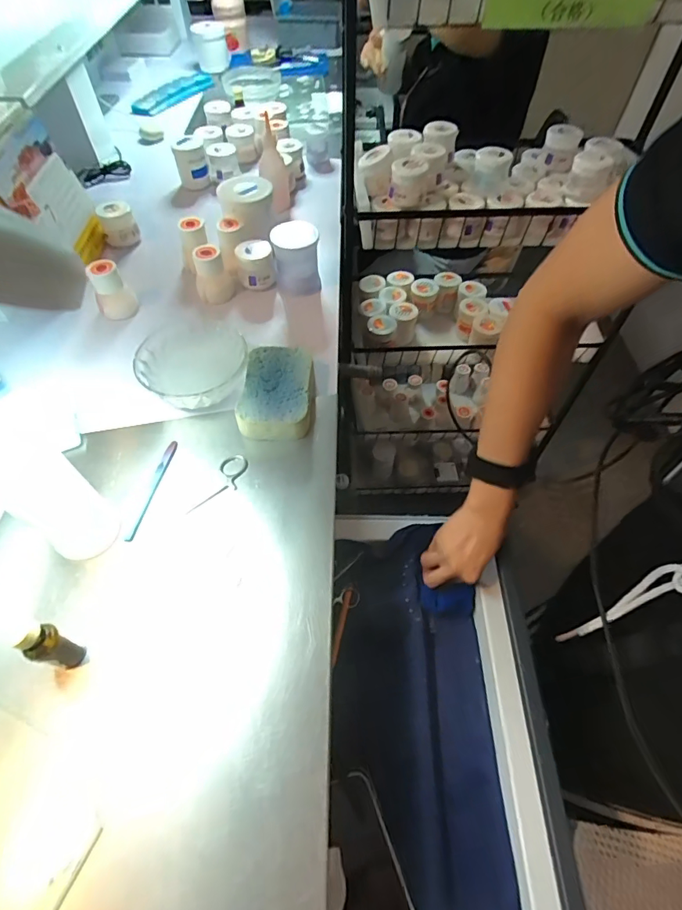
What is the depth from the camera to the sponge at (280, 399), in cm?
51.2
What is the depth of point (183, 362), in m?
0.503
